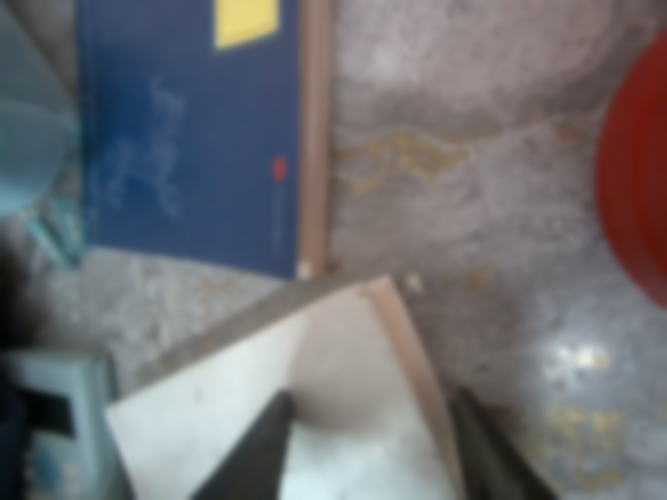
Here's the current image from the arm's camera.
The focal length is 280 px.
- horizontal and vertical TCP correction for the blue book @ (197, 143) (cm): left by 6.6 and up by 7.2
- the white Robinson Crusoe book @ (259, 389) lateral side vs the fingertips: left
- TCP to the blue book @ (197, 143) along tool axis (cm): 5.4
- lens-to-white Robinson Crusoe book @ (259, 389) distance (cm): 10.2
